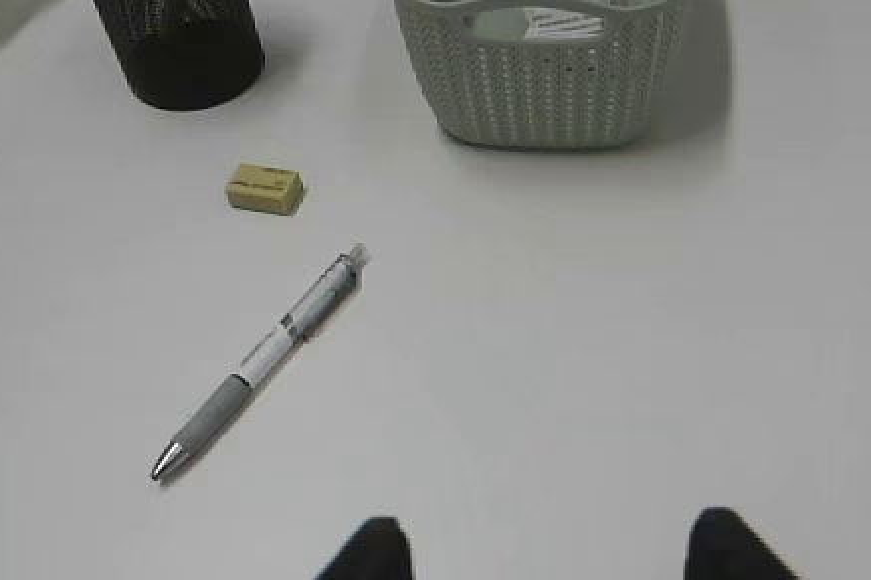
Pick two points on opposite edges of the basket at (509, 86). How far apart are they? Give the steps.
Actual span ≈ 13.1 cm
Edge pixels: (408, 49), (676, 49)
Span in the image = 676 - 408 = 268 px
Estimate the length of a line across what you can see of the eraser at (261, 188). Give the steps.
Actual span ≈ 3.7 cm
Edge pixels: (229, 184), (303, 195)
Span in the image = sqrt((303 - 229)^2 + (195 - 184)^2) = 75 px
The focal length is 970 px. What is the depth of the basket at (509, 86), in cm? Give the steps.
Distance from the camera = focal length * actual span / span in the image = 970 * 13.1 / 268 = 47.4 cm
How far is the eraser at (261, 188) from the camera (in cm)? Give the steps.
Distance from the camera = focal length * actual span / span in the image = 970 * 3.7 / 75 = 47.9 cm
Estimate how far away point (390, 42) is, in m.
0.581
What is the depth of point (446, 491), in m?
0.391
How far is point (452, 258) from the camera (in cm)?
47.1
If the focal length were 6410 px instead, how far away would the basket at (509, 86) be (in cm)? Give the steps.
Distance from the camera = focal length * actual span / span in the image = 6410 * 13.1 / 268 = 313.3 cm
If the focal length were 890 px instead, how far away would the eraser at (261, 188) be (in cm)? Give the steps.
Distance from the camera = focal length * actual span / span in the image = 890 * 3.7 / 75 = 43.9 cm
